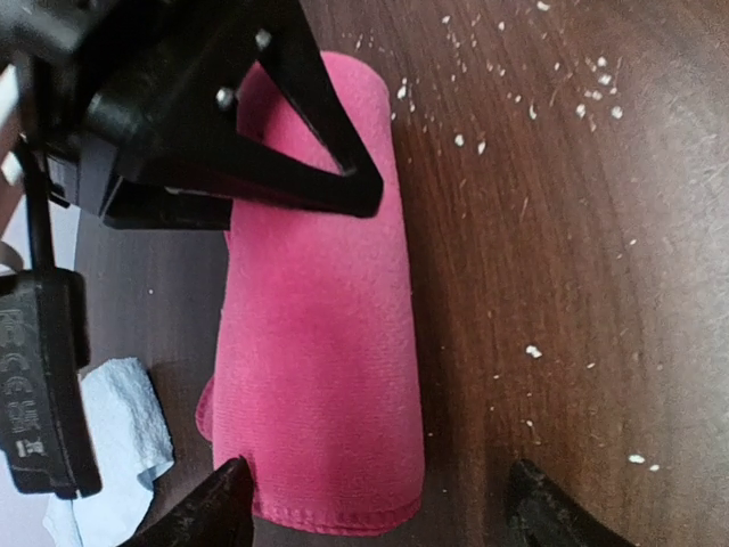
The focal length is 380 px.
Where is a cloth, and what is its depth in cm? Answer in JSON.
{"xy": [128, 427], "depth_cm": 20.1}
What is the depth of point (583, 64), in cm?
11.3
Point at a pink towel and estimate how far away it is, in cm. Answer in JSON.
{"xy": [314, 398], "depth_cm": 9.8}
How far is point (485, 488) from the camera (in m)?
0.117
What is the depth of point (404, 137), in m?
0.152
